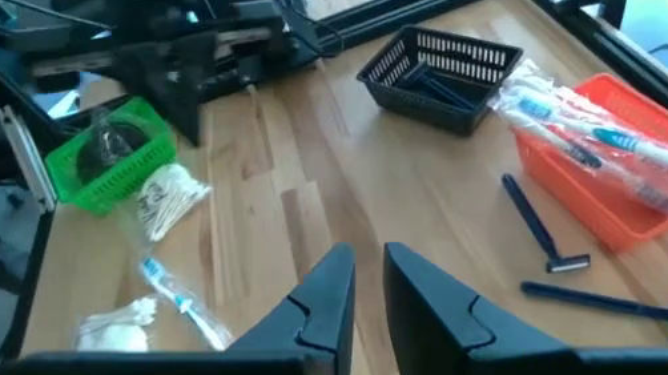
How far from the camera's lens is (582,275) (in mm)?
365

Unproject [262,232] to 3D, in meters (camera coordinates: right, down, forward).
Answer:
(-0.079, 0.049, 0.478)

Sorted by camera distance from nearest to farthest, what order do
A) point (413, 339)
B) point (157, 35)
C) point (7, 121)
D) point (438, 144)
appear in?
1. point (413, 339)
2. point (157, 35)
3. point (438, 144)
4. point (7, 121)

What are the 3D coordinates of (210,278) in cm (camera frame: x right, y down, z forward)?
(-13.0, 9.6, 45.7)

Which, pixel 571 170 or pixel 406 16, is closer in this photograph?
pixel 571 170

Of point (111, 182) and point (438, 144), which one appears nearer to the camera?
point (438, 144)

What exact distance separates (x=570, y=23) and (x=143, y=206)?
582 millimetres

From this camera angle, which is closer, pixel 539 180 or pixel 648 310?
pixel 648 310

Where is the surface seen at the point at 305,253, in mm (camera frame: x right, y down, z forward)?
(-30, 68, 448)

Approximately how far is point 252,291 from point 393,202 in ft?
0.564

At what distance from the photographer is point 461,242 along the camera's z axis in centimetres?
41.2

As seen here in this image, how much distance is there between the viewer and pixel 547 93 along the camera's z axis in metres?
0.386

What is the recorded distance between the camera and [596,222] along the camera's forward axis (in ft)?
1.186

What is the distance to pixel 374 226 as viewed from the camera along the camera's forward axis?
0.446m

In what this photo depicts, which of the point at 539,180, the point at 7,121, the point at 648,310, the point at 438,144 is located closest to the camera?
the point at 648,310

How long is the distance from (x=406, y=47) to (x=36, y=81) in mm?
412

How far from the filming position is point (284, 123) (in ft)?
1.898

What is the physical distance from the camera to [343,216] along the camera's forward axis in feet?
1.522

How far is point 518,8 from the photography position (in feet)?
1.963

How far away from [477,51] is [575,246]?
0.826 ft

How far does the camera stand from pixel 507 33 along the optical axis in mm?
572

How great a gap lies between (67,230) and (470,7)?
640mm

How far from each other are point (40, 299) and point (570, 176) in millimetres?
588
